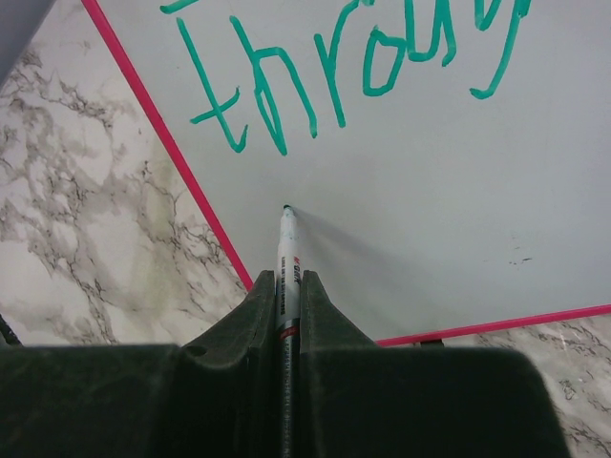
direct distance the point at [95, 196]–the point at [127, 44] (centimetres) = 24.5
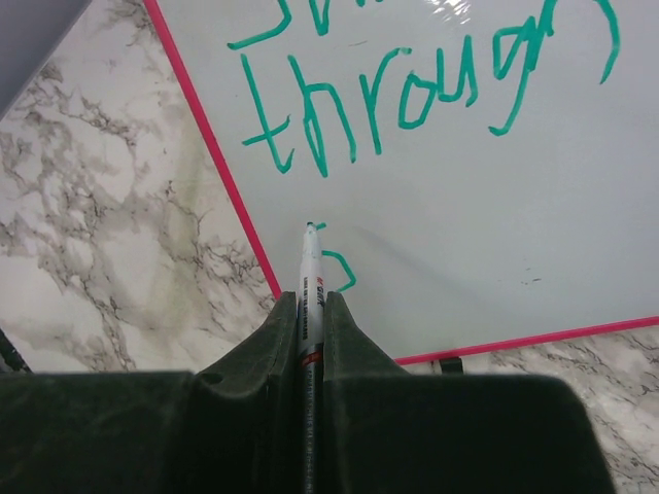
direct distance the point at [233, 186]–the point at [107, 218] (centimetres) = 23.2
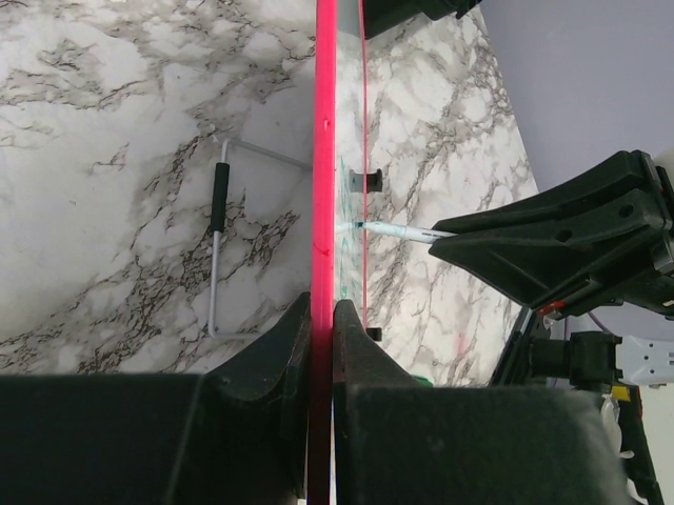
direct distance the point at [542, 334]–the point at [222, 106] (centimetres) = 67.2
